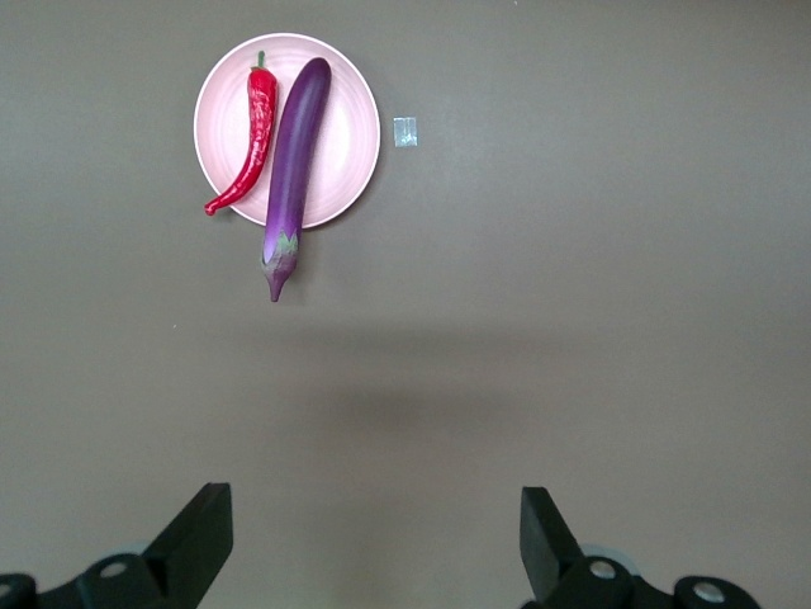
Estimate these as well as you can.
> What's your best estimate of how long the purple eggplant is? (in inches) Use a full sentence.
A ruler laid along the purple eggplant would read about 9.3 inches.
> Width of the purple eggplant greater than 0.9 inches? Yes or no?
yes
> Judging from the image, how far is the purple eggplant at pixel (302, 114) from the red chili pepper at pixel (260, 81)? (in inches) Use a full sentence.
Going straight from the purple eggplant at pixel (302, 114) to the red chili pepper at pixel (260, 81) covers 2.4 inches.
